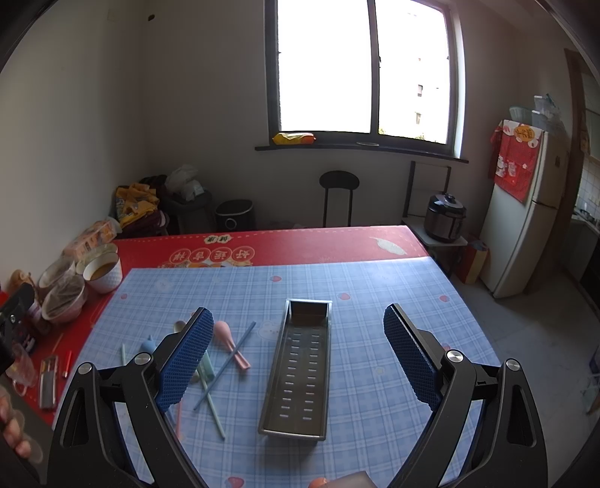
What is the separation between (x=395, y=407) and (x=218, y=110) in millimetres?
1559

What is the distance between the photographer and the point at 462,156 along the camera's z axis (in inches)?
52.38

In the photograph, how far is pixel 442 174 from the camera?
1.410 m

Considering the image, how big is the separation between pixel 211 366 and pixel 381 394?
0.309 m

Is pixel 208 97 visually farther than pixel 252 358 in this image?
Yes

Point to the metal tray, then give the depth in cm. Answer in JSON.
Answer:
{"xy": [300, 371], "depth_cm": 37.7}

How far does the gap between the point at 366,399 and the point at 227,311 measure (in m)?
0.350

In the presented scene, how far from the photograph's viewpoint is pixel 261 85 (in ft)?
3.679

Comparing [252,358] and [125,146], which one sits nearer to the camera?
[252,358]

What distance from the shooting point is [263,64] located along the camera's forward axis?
1049mm

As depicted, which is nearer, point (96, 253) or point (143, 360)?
point (143, 360)

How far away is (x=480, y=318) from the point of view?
1.227m

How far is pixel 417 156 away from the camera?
4.431ft

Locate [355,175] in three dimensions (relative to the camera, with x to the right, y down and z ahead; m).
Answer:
(0.388, -0.481, 1.423)

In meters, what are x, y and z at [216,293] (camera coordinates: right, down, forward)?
(-0.201, 0.111, 0.553)

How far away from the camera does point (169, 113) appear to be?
1139mm

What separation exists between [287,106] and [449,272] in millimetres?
1669

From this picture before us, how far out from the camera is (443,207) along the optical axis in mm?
1180
